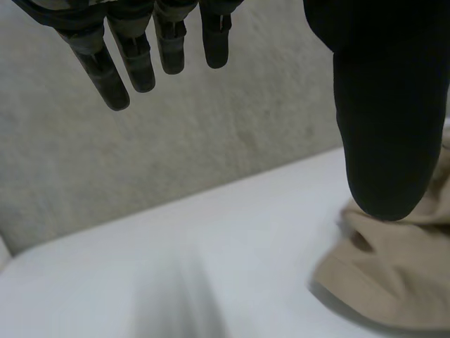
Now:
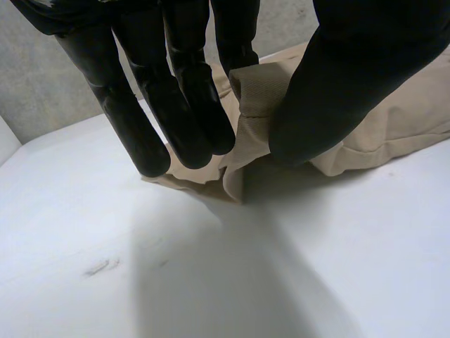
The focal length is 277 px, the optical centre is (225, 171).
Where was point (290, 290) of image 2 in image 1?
out of view
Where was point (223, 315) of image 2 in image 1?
out of view
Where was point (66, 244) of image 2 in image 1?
out of view
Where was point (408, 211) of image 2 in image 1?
out of view
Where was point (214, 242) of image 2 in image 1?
out of view
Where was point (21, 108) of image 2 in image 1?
[20, 217]
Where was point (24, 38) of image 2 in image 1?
[36, 152]
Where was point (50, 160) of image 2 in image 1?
[40, 300]
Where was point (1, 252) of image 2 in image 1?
out of view
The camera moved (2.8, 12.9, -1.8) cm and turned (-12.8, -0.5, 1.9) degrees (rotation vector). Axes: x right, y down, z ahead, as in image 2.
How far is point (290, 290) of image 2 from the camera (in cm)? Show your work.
In image 1: out of view, so can't triangulate
Estimated depth ≈ 15.7 cm
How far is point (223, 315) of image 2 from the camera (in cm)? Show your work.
In image 1: out of view, so can't triangulate
Estimated depth ≈ 15.4 cm
